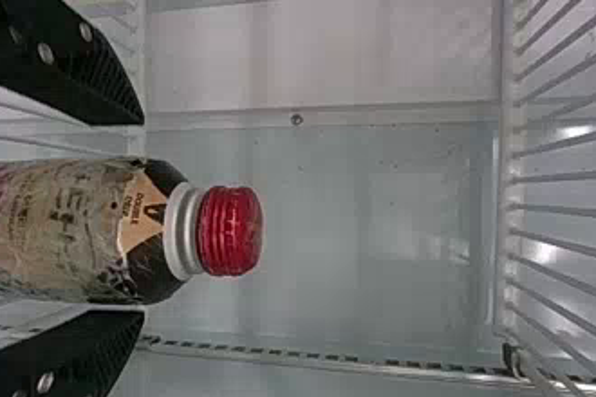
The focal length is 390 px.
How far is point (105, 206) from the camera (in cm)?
14.8
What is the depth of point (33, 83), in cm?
13.2
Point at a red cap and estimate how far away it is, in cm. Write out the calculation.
Location: (230, 222)
Edge pixels: (227, 276), (232, 187)
Size in pixels = sqrt((232 - 227)^2 + (276 - 187)^2) = 89 px
True size: about 3.5 cm
Distance = focal length * true size / size in pixels = 390 * 3.5 / 89 = 15.3 cm
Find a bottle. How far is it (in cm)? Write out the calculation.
Location: (83, 230)
Edge pixels: (108, 159), (108, 302)
Size in pixels = 302 - 159 = 143 px
True size: about 5.8 cm
Distance = focal length * true size / size in pixels = 390 * 5.8 / 143 = 15.8 cm
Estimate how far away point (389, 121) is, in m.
0.296
